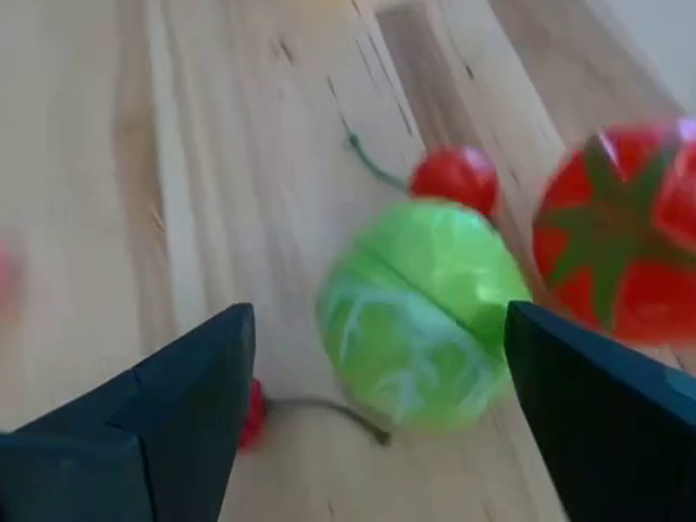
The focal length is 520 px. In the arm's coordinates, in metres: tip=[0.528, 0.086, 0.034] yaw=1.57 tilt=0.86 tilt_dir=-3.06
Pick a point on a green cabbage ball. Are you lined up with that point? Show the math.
Green cabbage ball: at (426, 313)
Going straight down, the gripper lands at: (386, 327)
Gap right in the image ~ 0.009 m
Gap up in the image ~ 0.002 m
Image right, in the arm's axes = (cos(yaw), sin(yaw)) = (cos(1.57), sin(1.57)) = (0.001, 1.000)
Image up, in the arm's axes = (-sin(yaw), cos(yaw)) = (-1.000, 0.001)
Move = gap right * image right + gap up * image up = 0.009 * (0.001, 1.000) + 0.002 * (-1.000, 0.001) = (-0.002, 0.009) m
Goal = tip + move = (0.528, 0.086) + (-0.002, 0.009) = (0.526, 0.095) m
Distance to move = sqrt((-0.002)**2 + 0.009**2) = 0.009 m
Lined up (within 0.02 m)? 0.009 < 0.02, so yes
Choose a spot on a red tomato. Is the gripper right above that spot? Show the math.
Red tomato: at (664, 234)
Going straight down, the gripper lands at: (386, 327)
Gap right in the image ~ 0.059 m
Gap up in the image ~ 0.016 m
Image right, in the arm's axes = (cos(yaw), sin(yaw)) = (cos(1.57), sin(1.57)) = (0.001, 1.000)
Image up, in the arm's axes = (-sin(yaw), cos(yaw)) = (-1.000, 0.001)
Move = gap right * image right + gap up * image up = 0.059 * (0.001, 1.000) + 0.016 * (-1.000, 0.001) = (-0.016, 0.059) m
Goal = tip + move = (0.528, 0.086) + (-0.016, 0.059) = (0.512, 0.145) m
Distance to move = sqrt((-0.016)**2 + 0.059**2) = 0.061 m
Lined up (within 0.02 m)? 0.061 >= 0.02, so no
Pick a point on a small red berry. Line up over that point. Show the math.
Small red berry: at (453, 175)
Going straight down, the gripper lands at: (386, 327)
Gap right in the image ~ 0.021 m
Gap up in the image ~ 0.047 m
Image right, in the arm's axes = (cos(yaw), sin(yaw)) = (cos(1.57), sin(1.57)) = (0.001, 1.000)
Image up, in the arm's axes = (-sin(yaw), cos(yaw)) = (-1.000, 0.001)
Move = gap right * image right + gap up * image up = 0.021 * (0.001, 1.000) + 0.047 * (-1.000, 0.001) = (-0.047, 0.021) m
Goal = tip + move = (0.528, 0.086) + (-0.047, 0.021) = (0.481, 0.107) m
Distance to move = sqrt((-0.047)**2 + 0.021**2) = 0.051 m
Lined up already (within 0.02 m)? 0.051 >= 0.02, so no
